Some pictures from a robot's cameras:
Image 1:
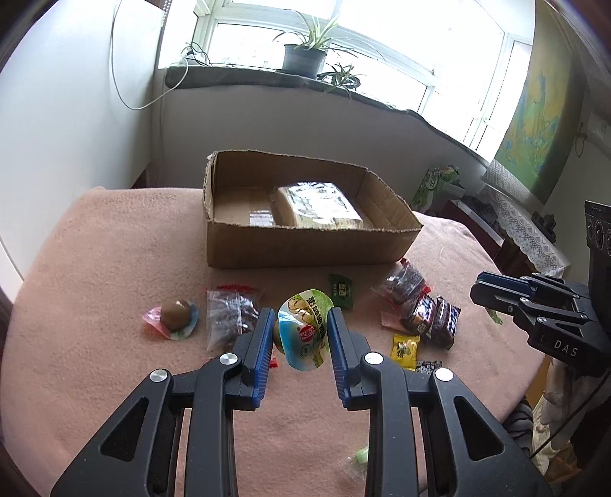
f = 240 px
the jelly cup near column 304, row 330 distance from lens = 10.7 cm
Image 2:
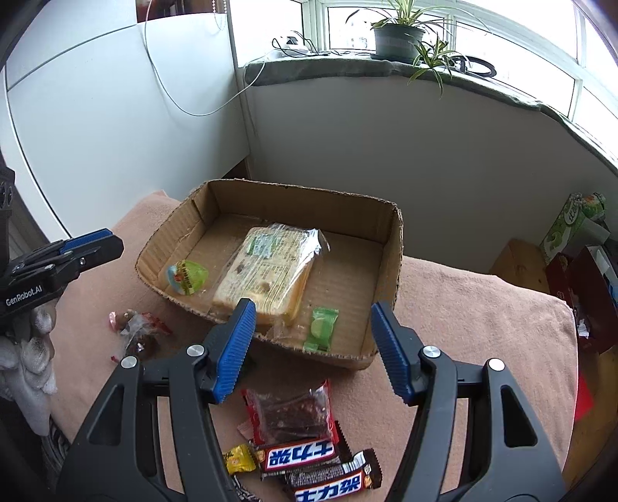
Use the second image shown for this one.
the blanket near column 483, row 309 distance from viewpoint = 21.5 cm
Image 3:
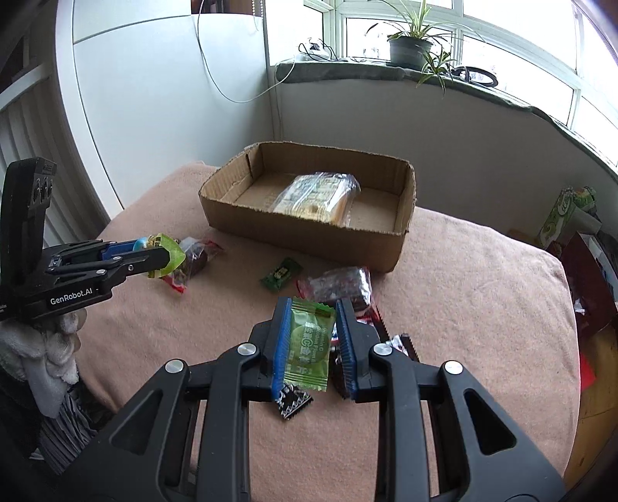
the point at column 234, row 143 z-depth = 67.0 cm
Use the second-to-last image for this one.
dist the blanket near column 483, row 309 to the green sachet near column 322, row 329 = 18.8 cm
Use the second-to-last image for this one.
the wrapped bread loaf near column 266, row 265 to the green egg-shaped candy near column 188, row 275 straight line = 9.6 cm
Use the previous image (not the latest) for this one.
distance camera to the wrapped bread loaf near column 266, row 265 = 22.1 cm
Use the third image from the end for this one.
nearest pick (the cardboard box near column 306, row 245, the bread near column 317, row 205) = the cardboard box
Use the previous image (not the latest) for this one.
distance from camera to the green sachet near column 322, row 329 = 21.2 cm
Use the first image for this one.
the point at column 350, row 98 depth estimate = 64.1 cm
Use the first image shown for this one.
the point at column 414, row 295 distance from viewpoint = 23.4 cm
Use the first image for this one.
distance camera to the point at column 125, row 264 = 19.8 cm
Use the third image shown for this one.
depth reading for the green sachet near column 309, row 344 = 10.6 cm
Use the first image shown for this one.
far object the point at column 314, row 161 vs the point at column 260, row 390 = the point at column 314, row 161
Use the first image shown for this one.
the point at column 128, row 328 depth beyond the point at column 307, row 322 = 4.5 cm
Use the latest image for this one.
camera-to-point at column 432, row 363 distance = 17.9 cm
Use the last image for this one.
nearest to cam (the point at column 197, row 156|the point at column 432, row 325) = the point at column 432, row 325
